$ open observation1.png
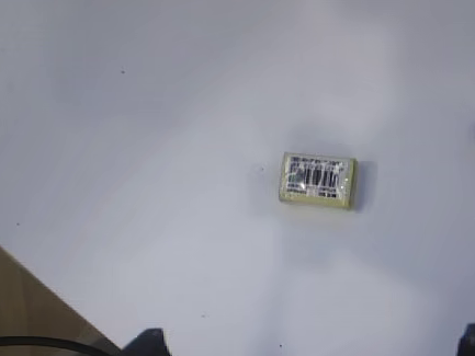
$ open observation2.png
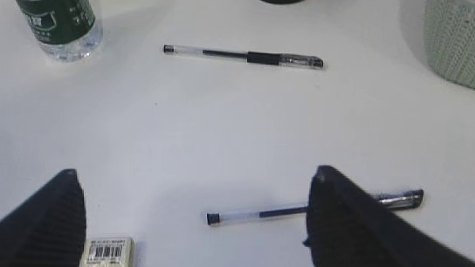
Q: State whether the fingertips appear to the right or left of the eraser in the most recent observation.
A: right
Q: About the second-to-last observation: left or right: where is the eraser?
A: right
